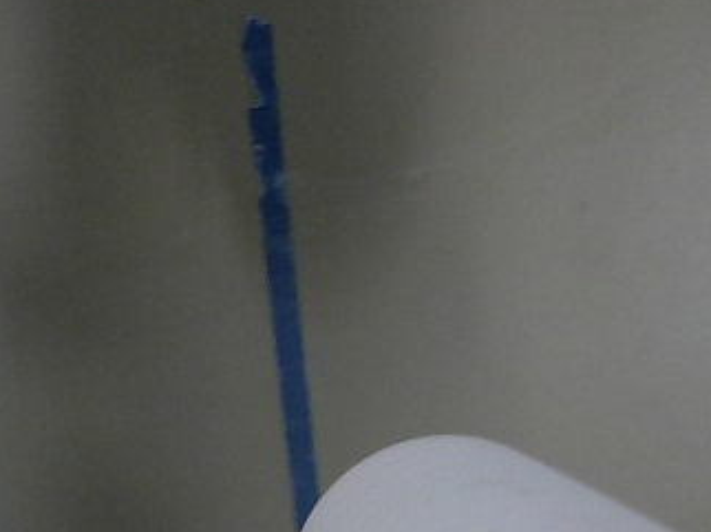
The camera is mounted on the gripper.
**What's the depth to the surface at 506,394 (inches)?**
Looks like 14.4 in.

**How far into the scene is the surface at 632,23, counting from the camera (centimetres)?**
Roughly 36.3 cm from the viewpoint.

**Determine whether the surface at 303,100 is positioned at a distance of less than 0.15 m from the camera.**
nope

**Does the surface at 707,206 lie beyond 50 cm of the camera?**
nope

